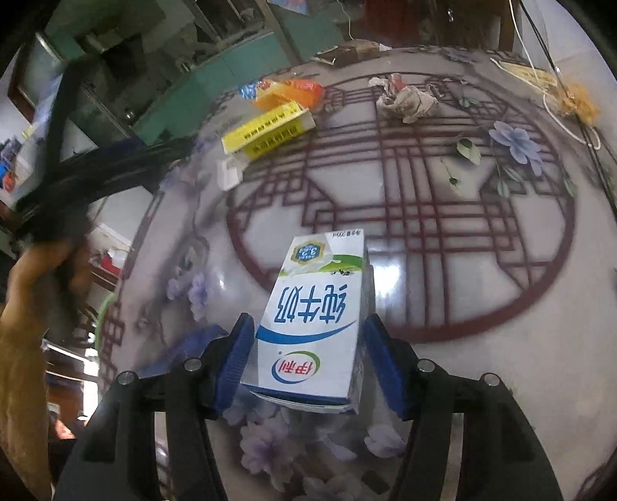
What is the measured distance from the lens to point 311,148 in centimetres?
27.6

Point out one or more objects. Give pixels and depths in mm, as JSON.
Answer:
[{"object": "white-and-blue cardboard milk carton", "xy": [313, 328], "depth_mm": 104}, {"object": "glossy floral table", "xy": [483, 328], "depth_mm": 126}]

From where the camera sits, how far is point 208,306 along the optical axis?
0.220 m

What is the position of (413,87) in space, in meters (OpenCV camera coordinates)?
(0.120, -0.189, 0.208)

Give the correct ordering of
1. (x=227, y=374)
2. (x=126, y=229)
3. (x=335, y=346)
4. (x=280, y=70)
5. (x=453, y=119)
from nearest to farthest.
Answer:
(x=227, y=374) < (x=335, y=346) < (x=453, y=119) < (x=280, y=70) < (x=126, y=229)

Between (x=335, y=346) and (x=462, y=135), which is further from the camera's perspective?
(x=462, y=135)

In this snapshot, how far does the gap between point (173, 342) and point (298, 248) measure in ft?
0.606

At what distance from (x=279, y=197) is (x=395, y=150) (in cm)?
13.5

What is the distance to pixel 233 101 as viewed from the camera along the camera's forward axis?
1.623 feet

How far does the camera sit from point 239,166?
1.036 ft

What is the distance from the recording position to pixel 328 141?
0.889ft

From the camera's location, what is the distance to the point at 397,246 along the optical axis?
179 millimetres

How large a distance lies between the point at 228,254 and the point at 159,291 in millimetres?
121

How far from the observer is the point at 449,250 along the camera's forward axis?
0.161 metres

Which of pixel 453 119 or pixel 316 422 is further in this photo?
pixel 453 119

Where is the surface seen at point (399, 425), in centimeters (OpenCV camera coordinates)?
(6.0, 11.4, 11.8)

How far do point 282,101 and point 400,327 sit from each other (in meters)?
0.339

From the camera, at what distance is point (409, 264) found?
0.553 ft
